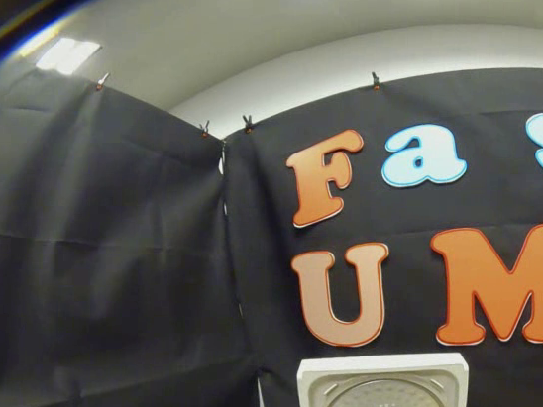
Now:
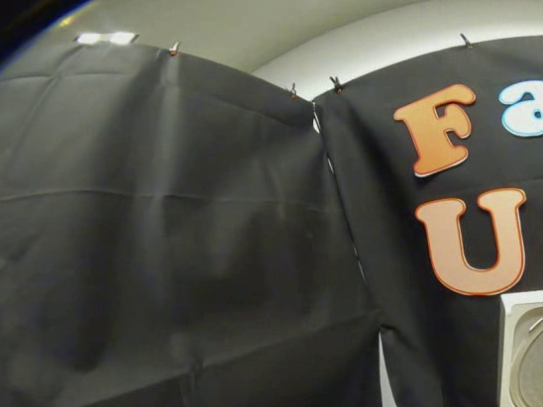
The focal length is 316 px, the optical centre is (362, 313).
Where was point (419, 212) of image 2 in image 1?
[294, 262]
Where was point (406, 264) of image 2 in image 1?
[285, 311]
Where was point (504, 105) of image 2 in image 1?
[389, 153]
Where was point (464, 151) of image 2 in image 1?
[340, 202]
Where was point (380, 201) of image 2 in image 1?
[265, 247]
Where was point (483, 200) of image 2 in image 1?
[349, 254]
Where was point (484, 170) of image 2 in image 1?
[357, 222]
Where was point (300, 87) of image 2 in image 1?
[214, 125]
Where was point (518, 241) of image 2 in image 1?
[379, 295]
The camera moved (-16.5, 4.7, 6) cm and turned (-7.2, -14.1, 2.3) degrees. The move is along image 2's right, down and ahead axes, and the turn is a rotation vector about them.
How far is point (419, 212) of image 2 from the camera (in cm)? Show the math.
In image 1: (294, 262)
Lens distortion: too large to triangulate
Estimated depth ≈ 95.4 cm
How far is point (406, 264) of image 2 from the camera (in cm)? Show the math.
In image 1: (285, 311)
Lens distortion: too large to triangulate
Estimated depth ≈ 107.2 cm
